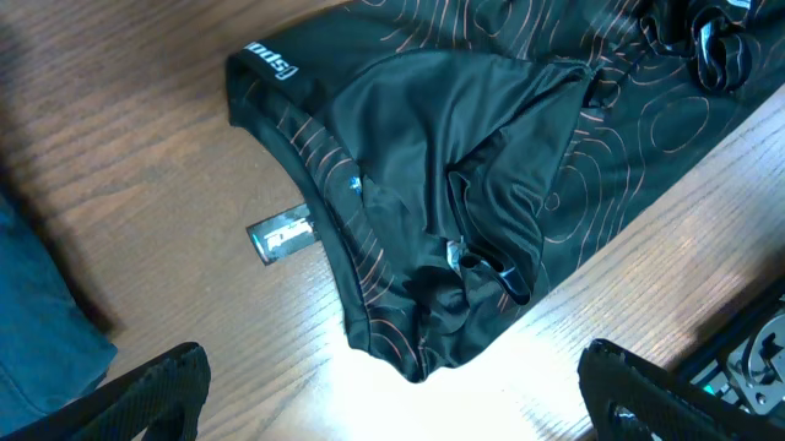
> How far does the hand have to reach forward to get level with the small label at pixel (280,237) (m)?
About 0.185 metres.
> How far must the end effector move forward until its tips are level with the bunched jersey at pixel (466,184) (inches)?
The bunched jersey at pixel (466,184): 8.4 inches.
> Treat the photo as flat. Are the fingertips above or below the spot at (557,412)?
In the photo, the fingertips are above the spot at (557,412).
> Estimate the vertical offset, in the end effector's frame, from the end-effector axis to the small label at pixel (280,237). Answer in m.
In the tool frame, the vertical correction needed to align with the small label at pixel (280,237) is 0.065 metres down.
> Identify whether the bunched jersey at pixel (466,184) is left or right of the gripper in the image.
Right!
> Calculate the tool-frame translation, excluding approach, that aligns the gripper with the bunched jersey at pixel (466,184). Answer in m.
It's 0.055 metres right and 0.035 metres down in the gripper's frame.
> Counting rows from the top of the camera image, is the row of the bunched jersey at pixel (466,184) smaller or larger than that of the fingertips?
The row number is smaller for the bunched jersey at pixel (466,184).
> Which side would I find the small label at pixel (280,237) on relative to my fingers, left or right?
left
